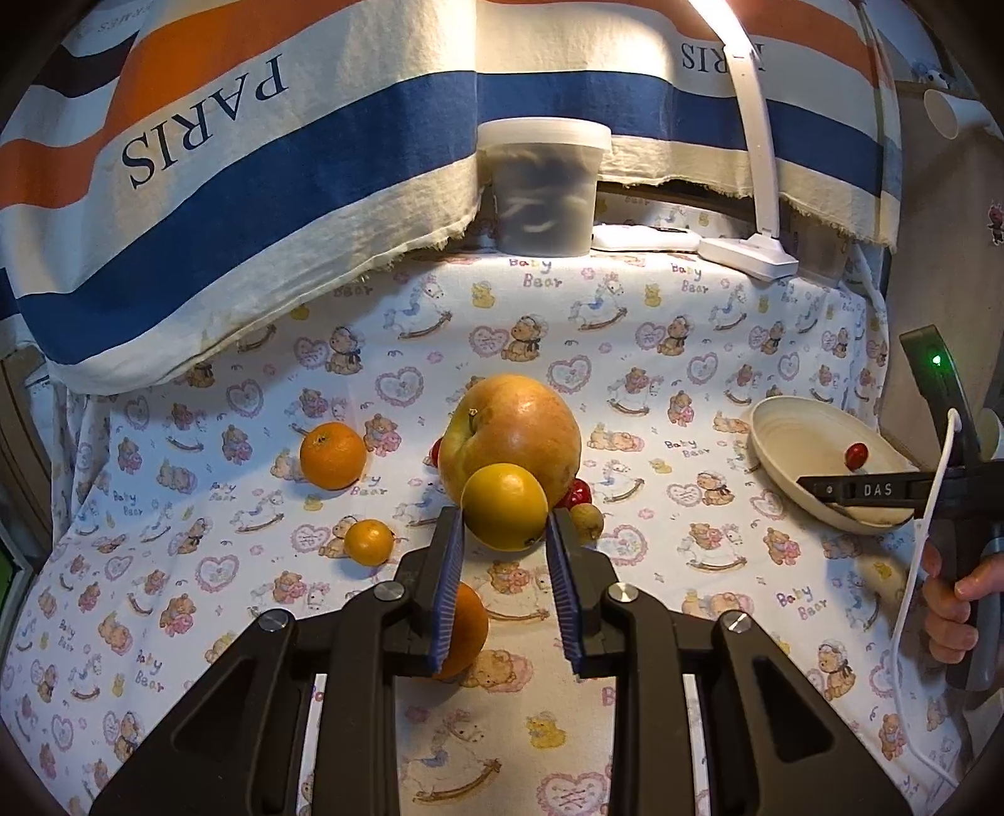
Moving straight at a fixed speed, which of the yellow fruit seen at <503, 503> or the lamp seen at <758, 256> would take the camera fewer seconds to touch?
A. the lamp B. the yellow fruit
B
A scan reads the image's pixels row by row starting from the top. Which does it reach first, the lamp or the yellow fruit seen at <503, 503>?
A. the lamp B. the yellow fruit
A
Assuming they are the same real size, which would fill more of this camera's frame, the lamp or the yellow fruit seen at <503, 503>?
A. the lamp B. the yellow fruit
B
Suppose someone at the camera is told the yellow fruit seen at <503, 503> is rightward of the lamp. Were they told the truth?
A. yes B. no
B
Which direction, right or left, is a sideways-moving arm going if it passes over the lamp before the yellow fruit seen at <503, 503>?
A. right B. left
B
